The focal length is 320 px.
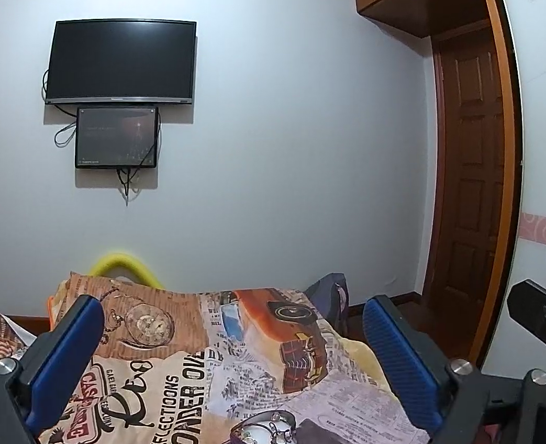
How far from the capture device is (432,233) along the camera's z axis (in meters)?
2.17

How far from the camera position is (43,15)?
3.513 feet

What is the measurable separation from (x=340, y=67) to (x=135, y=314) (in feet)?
5.67

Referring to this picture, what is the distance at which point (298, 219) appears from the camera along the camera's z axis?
5.934 feet

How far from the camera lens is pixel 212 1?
4.632 ft

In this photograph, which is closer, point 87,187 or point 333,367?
point 333,367

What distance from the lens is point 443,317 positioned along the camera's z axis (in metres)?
2.02

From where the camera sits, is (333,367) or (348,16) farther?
(348,16)

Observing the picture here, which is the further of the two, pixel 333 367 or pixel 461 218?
pixel 461 218

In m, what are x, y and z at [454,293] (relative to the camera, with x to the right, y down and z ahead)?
(1.277, 0.502, 1.960)

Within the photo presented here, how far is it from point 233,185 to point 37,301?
1221 mm

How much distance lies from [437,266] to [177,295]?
6.131 ft

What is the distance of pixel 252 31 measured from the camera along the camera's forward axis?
1527 mm

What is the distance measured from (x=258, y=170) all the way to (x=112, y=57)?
939 mm

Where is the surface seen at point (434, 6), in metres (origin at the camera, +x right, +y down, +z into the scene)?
(1.036, -1.275, 1.449)

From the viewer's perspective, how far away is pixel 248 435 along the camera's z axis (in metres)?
0.40

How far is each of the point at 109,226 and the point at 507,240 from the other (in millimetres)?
1770

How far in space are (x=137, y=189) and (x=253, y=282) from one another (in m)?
0.80

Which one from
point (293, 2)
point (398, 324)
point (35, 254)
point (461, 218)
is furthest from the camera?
point (461, 218)

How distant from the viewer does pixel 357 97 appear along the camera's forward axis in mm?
1841

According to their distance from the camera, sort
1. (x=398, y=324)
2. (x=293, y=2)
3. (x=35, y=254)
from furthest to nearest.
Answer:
(x=293, y=2)
(x=35, y=254)
(x=398, y=324)

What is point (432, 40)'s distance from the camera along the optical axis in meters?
1.91

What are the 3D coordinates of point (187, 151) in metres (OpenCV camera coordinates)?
(-0.414, -0.345, 1.510)
